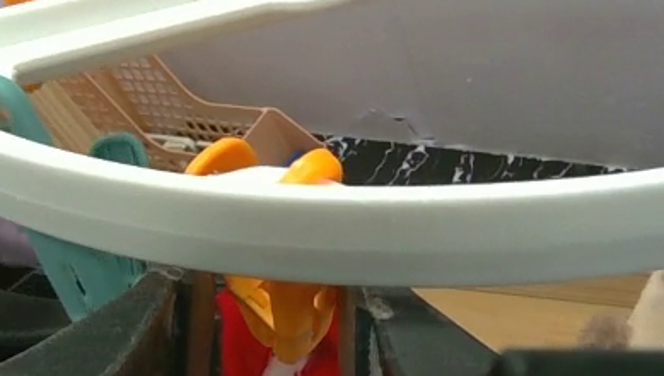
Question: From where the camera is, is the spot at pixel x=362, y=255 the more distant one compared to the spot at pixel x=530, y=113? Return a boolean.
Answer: false

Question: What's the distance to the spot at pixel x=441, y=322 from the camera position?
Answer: About 94 millimeters from the camera.

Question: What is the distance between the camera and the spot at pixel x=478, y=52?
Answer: About 701 millimeters from the camera.

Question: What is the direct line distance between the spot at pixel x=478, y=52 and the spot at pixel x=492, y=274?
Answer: roughly 628 millimeters

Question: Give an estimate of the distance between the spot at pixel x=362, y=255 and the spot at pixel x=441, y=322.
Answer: Roughly 14 millimeters in a straight line.

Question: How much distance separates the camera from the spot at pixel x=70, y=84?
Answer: It's about 846 millimeters away.

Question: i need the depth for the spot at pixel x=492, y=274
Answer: 101 millimeters, roughly.

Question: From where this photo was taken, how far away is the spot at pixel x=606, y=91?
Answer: About 658 millimeters.

